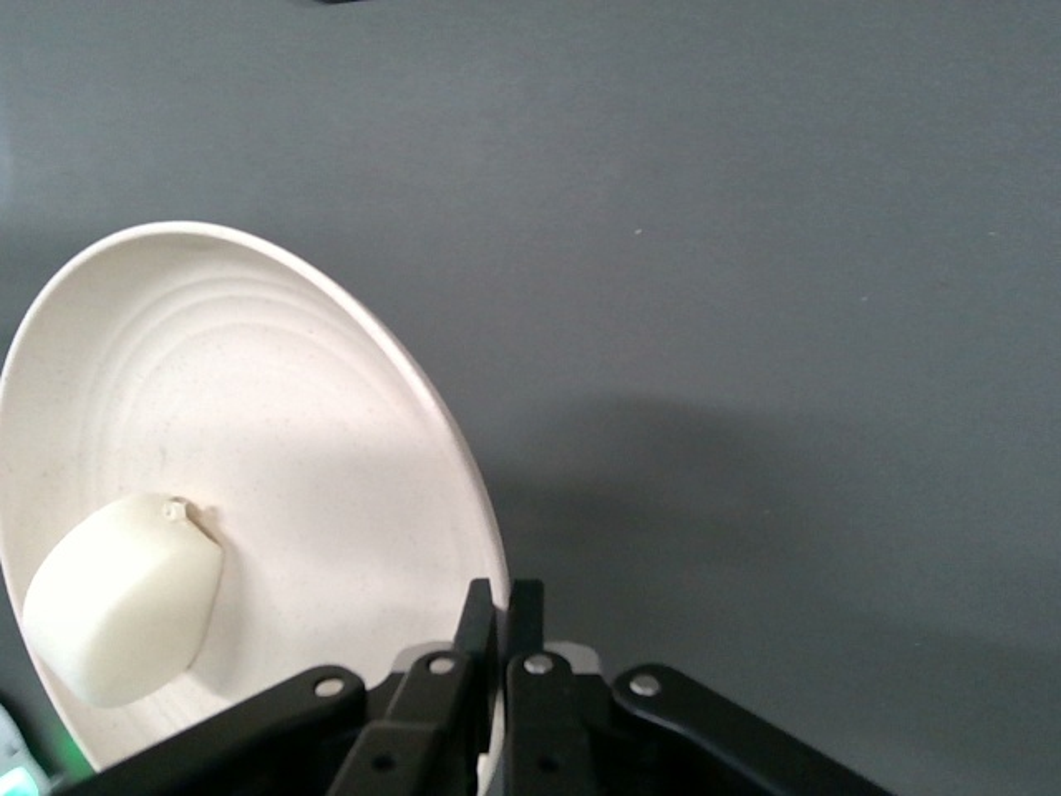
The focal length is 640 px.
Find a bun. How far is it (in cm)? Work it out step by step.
Location: (125, 597)
Endpoints: (71, 530), (184, 671)
Span in the image = √((184 - 71)² + (671 - 530)²) = 181 px
Real span ≈ 5.2 cm
Distance from the camera = focal length · real span / span in the image = 640 · 5.2 / 181 = 18.4 cm
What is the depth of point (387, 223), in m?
0.364
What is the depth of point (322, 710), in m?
0.105
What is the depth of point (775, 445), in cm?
30.6
